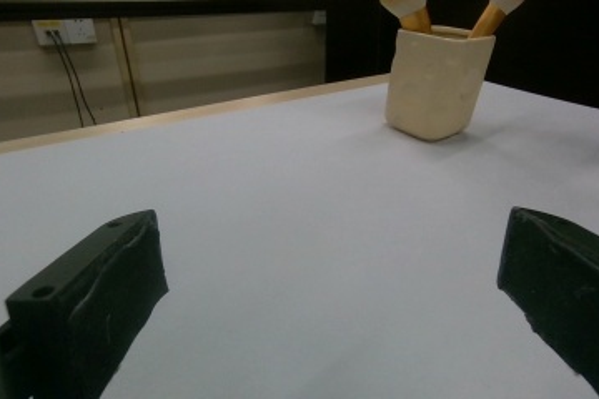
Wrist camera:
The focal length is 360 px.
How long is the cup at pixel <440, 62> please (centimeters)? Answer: Around 13.6 centimeters
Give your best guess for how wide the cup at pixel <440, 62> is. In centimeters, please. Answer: Around 9.5 centimeters
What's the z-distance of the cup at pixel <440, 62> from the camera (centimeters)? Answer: Around 35.8 centimeters
